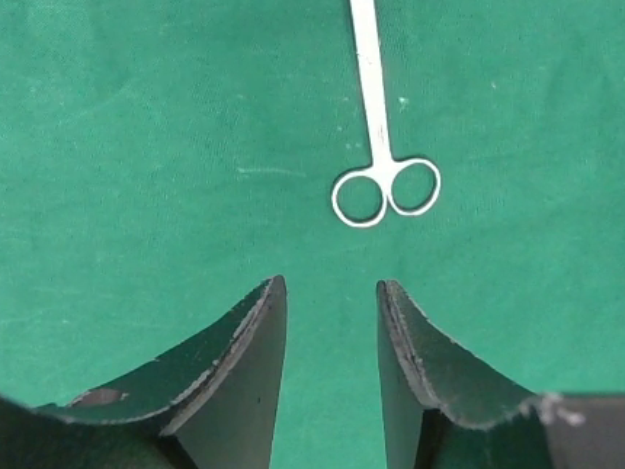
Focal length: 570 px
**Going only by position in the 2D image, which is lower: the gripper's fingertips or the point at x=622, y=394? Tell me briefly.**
The point at x=622, y=394 is lower in the 2D image.

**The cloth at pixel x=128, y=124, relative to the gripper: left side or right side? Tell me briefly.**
Left, no doubt.

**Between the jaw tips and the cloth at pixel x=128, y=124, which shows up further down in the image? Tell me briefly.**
In the image, the jaw tips appear further down.

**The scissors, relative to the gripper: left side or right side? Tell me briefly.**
Right, no doubt.

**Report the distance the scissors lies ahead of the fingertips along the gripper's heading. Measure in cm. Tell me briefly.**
11 cm from the fingertips.

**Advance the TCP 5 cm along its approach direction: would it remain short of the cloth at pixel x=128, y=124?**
yes

